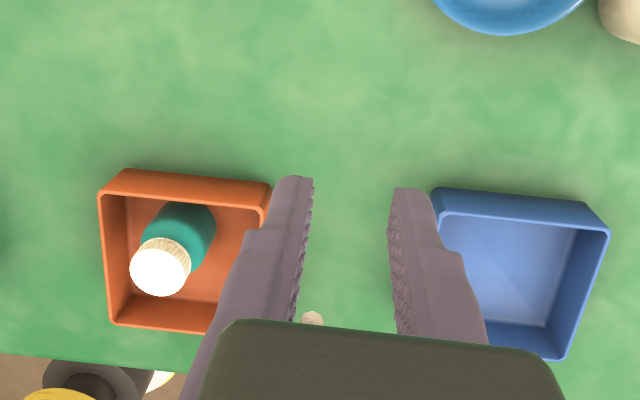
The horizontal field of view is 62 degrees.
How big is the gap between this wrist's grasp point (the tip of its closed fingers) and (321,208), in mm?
181

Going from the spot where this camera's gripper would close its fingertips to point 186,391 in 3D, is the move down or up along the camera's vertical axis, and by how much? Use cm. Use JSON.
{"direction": "down", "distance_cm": 2.8}

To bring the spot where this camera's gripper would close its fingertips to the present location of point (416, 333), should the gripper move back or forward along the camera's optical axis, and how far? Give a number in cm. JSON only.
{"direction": "back", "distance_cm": 6.6}

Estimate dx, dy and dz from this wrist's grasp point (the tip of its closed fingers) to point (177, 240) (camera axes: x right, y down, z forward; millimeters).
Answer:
(-93, 22, 141)

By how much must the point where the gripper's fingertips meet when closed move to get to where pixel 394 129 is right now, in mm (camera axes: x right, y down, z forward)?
(36, -45, 155)

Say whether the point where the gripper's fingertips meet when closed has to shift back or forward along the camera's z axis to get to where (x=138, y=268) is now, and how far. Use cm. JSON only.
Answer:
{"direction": "forward", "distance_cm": 13.0}

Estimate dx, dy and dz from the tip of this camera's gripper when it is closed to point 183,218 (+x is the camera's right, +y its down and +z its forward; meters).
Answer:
(-0.092, 0.009, 0.152)

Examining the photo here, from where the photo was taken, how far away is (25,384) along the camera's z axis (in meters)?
1.509

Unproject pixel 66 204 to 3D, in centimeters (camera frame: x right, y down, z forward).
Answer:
(-17.2, 0.3, 35.9)

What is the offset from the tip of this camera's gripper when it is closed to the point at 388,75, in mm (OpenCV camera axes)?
(30, -75, 141)

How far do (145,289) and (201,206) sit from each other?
0.213 feet

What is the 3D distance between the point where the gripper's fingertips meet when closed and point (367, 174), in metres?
0.170

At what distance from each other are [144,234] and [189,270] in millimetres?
36

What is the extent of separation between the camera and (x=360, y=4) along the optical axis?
0.294 metres

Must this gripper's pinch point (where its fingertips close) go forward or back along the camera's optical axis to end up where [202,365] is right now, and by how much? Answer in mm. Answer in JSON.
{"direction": "back", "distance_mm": 81}

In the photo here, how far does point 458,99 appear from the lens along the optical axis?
0.313 m

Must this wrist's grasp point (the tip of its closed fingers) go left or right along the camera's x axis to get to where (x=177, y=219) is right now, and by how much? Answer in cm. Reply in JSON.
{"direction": "left", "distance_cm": 9.5}

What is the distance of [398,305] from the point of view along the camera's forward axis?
4.95 inches

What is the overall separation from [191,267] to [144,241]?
0.032 metres

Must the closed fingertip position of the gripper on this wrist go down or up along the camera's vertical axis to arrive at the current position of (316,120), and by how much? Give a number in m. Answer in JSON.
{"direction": "up", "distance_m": 0.050}
